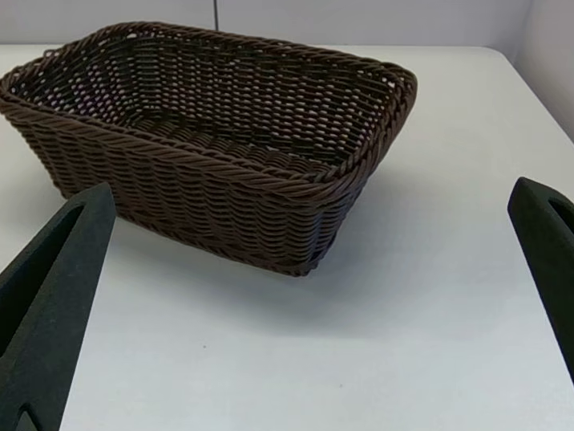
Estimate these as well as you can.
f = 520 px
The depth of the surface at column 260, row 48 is 0.46 meters.
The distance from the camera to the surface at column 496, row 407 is 0.30 meters.
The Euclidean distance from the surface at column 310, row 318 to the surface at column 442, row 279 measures 0.11 meters.
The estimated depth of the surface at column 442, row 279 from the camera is 0.38 meters.
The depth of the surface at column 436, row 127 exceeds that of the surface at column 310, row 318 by 0.24 meters.
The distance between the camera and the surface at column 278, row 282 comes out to 0.36 meters.
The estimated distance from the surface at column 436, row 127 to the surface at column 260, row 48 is 0.22 meters.
